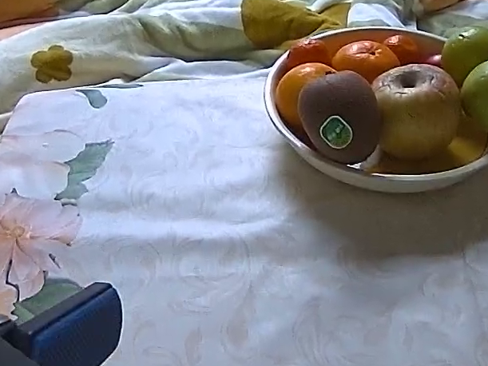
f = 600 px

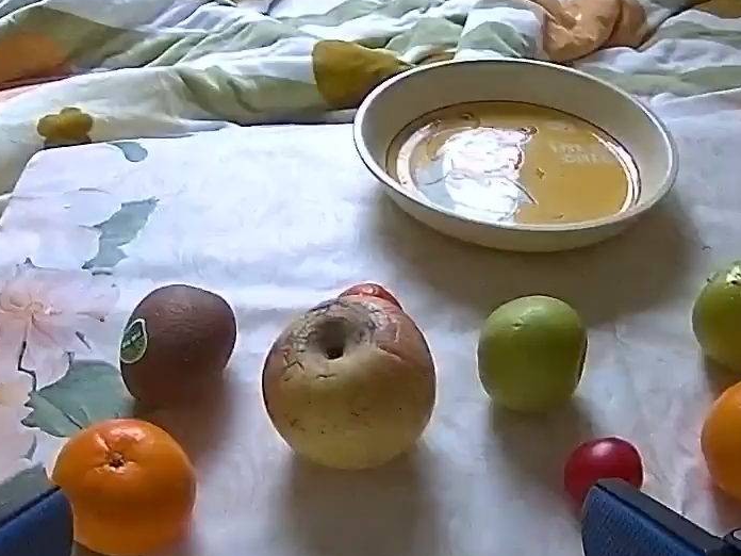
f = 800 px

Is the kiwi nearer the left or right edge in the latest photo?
Left.
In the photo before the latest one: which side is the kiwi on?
Right.
